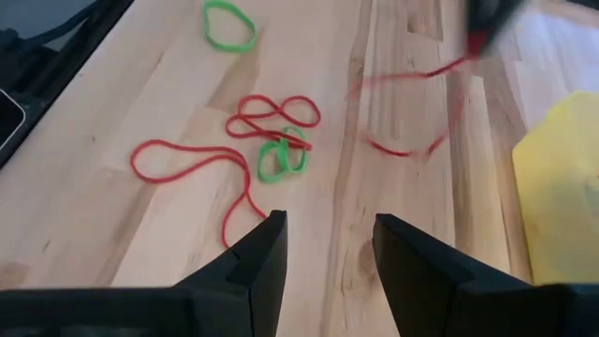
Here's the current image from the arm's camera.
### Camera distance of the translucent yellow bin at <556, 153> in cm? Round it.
23 cm

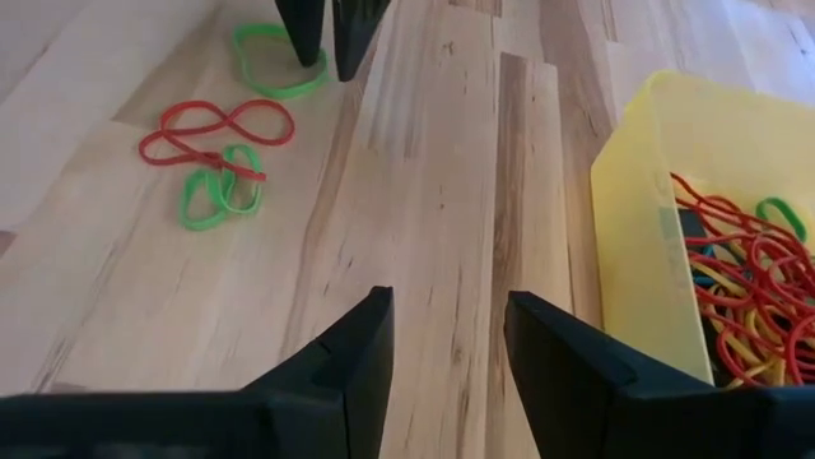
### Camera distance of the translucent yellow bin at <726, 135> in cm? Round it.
25 cm

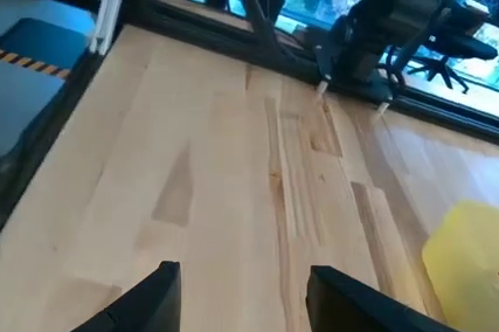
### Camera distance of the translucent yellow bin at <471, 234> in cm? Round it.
33 cm

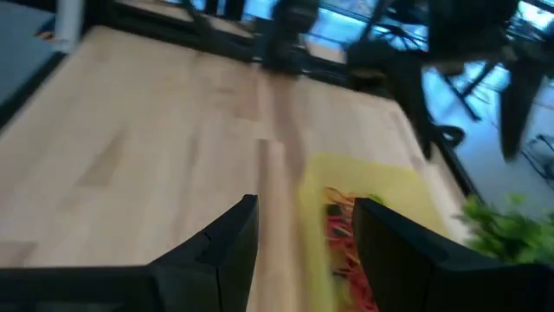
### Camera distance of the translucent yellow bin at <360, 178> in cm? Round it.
43 cm

